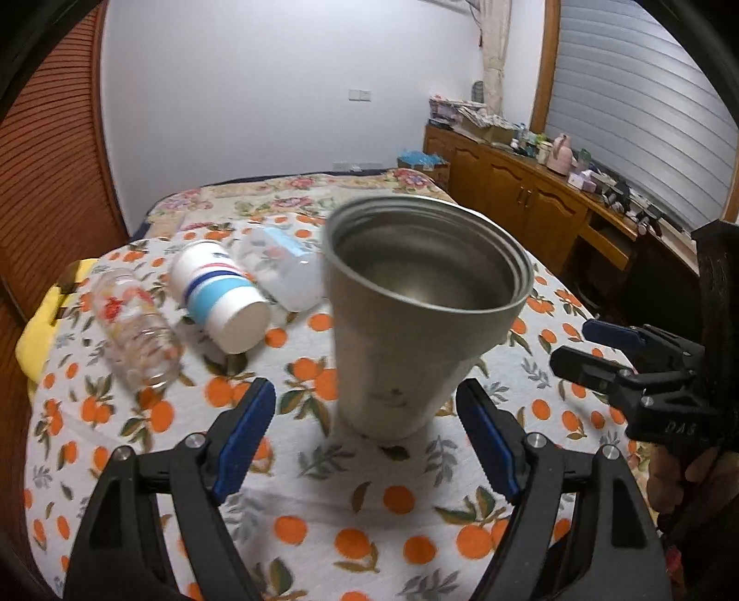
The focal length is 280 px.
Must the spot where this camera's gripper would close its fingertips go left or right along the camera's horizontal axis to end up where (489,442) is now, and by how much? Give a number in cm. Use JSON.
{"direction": "right", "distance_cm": 4.1}

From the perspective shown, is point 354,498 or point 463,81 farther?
point 463,81

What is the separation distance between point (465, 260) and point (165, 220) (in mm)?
1148

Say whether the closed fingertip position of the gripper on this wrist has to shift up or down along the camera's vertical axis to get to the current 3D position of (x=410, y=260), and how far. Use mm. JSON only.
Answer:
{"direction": "up", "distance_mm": 60}

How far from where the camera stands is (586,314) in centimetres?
30.0

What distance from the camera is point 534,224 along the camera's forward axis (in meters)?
1.279

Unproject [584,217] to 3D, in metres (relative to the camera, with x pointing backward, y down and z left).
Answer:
(-0.973, -0.416, -1.002)

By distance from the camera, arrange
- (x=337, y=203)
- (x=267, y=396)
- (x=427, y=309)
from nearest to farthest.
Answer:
(x=427, y=309) → (x=267, y=396) → (x=337, y=203)

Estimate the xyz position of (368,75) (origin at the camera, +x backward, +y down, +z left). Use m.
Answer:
(-1.559, -1.694, -0.010)

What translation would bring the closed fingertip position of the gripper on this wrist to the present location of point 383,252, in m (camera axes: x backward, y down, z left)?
(-0.016, -0.064, -0.008)

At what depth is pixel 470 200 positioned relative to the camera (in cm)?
171.4

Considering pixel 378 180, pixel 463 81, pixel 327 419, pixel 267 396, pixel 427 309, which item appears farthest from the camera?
pixel 463 81

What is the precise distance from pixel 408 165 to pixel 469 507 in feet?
6.573

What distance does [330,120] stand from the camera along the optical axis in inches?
68.55

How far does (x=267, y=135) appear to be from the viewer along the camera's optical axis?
1.663 meters

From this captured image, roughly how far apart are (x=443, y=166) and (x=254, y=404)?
2068 millimetres

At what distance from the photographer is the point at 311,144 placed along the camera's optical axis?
1828 mm

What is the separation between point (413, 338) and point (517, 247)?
7.1 cm

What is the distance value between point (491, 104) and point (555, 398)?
2219mm

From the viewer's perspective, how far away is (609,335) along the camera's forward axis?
0.547 ft

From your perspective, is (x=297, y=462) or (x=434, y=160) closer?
(x=297, y=462)

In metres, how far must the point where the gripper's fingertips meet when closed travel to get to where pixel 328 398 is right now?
0.078

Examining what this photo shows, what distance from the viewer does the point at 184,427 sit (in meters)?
0.159

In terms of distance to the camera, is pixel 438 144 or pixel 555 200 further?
pixel 438 144

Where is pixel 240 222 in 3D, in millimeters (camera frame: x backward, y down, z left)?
(-370, -124, 184)

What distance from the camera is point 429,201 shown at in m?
0.141

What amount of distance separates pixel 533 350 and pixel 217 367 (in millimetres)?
290
